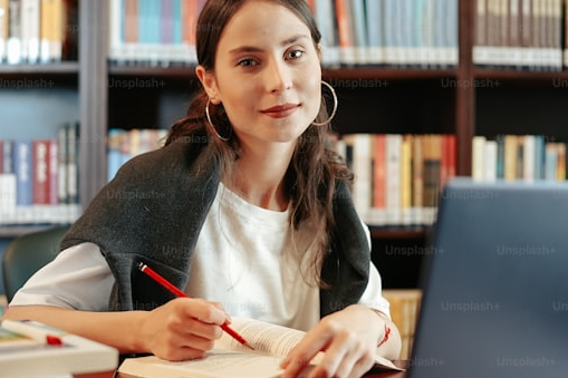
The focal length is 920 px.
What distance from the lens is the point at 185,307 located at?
116 cm

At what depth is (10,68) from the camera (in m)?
2.48

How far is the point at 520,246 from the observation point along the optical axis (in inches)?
30.0

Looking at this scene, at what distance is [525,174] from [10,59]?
149 centimetres

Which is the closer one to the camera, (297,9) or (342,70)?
(297,9)

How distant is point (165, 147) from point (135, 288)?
27 cm

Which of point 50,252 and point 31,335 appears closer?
point 31,335

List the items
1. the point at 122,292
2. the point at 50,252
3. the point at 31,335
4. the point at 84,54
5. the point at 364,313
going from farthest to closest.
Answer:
the point at 84,54
the point at 50,252
the point at 122,292
the point at 364,313
the point at 31,335

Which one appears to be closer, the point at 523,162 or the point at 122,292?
the point at 122,292

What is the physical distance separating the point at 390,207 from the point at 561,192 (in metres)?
1.87

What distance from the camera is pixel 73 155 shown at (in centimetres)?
256

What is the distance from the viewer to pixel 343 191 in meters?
1.68

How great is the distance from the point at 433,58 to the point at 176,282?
4.32 ft

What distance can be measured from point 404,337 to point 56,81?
1.31 m

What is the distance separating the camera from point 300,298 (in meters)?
1.67

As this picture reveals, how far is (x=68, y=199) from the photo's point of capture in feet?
8.38

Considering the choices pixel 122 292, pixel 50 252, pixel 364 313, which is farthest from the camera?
pixel 50 252

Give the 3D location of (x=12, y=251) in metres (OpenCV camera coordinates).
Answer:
(-0.53, 0.12, 1.79)

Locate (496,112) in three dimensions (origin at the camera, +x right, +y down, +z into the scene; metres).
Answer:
(0.68, -0.25, 3.00)

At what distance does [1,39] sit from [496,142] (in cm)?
142

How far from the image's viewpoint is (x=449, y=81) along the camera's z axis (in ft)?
8.72

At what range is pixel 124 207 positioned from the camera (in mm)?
1537

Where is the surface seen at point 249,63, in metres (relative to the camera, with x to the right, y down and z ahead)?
(-0.06, -0.22, 1.59)
